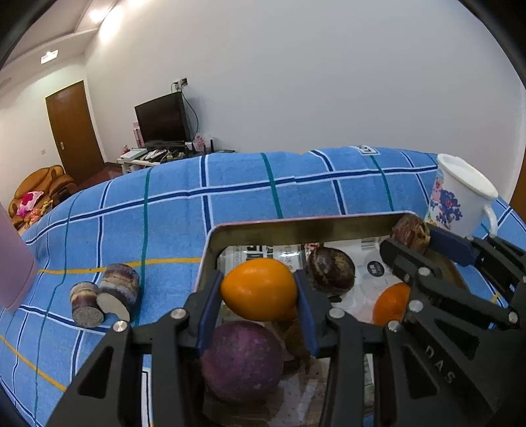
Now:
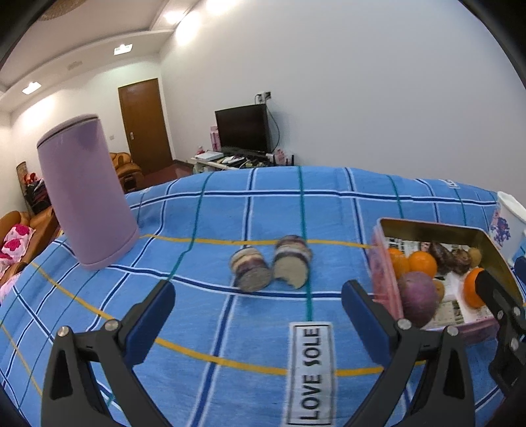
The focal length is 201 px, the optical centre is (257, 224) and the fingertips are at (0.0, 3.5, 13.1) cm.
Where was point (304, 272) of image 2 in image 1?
[125, 308]
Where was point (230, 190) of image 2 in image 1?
[87, 211]
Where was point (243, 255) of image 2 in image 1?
[73, 293]
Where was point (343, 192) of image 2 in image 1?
[192, 190]
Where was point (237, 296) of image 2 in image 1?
[84, 332]
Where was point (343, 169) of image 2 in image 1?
[198, 160]
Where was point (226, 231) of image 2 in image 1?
[85, 259]
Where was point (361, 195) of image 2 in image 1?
[215, 190]
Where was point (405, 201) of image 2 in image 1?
[284, 186]
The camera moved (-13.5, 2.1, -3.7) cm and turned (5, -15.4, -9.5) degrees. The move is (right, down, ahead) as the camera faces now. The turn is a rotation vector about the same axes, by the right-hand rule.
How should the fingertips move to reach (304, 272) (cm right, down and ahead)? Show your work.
Same point in image 1: (125, 308)
Lens distortion: too large to triangulate
Depth by eye ≈ 19.2 cm
Right of the camera ≈ 4.7 cm
Down from the camera ≈ 4.7 cm
Offset = (right, down, depth) − fingertips = (4.7, 4.7, 19.2) − (0.0, 3.5, 13.1) = (4.7, 1.2, 6.1) cm
Would the fingertips close on that exact spot? no
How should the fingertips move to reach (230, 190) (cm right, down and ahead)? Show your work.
Same point in image 1: (87, 211)
Lens distortion: too large to triangulate
Depth by eye ≈ 31.2 cm
Right of the camera = (x − centre x) × depth / focal length = (230 − 257) × 31.2 / 201 = -4.2 cm
Down from the camera = (y − centre y) × depth / focal length = (190 − 224) × 31.2 / 201 = -5.3 cm
Offset = (right, down, depth) − fingertips = (-4.2, -5.3, 31.2) − (0.0, 3.5, 13.1) = (-4.2, -8.8, 18.1) cm
Would the fingertips close on that exact spot? no
